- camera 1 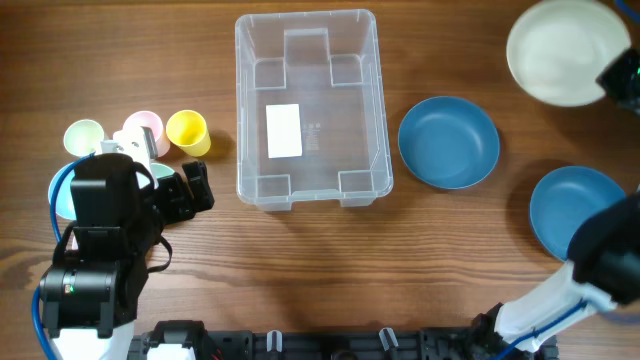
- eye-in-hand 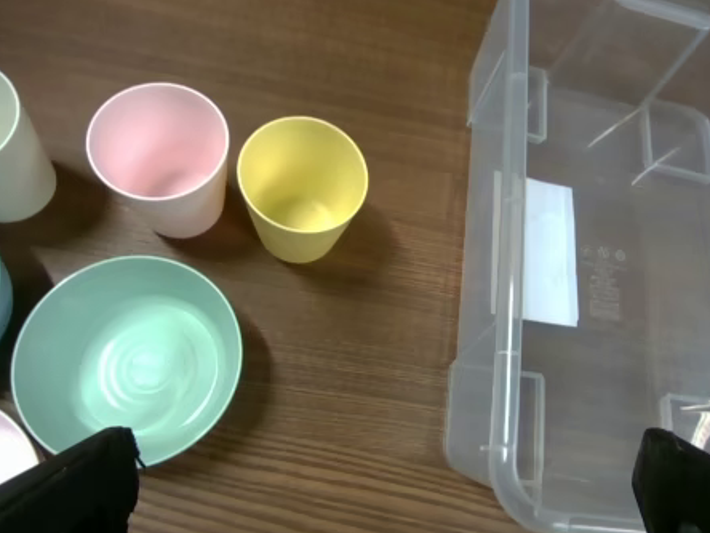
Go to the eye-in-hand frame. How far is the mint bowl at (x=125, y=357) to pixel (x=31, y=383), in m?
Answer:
0.053
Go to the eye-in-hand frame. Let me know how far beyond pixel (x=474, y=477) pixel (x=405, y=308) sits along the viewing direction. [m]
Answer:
0.069
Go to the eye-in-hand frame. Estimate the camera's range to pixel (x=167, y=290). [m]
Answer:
0.336
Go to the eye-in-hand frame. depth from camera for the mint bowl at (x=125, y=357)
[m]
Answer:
0.335
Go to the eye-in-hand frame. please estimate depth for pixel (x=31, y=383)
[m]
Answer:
0.294
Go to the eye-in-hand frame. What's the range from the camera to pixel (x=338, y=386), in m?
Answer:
0.348
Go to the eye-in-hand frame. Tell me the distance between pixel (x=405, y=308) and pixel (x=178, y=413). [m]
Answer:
0.164
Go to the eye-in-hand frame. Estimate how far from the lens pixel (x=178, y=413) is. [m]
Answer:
0.328
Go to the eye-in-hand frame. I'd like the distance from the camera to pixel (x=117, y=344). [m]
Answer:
0.336
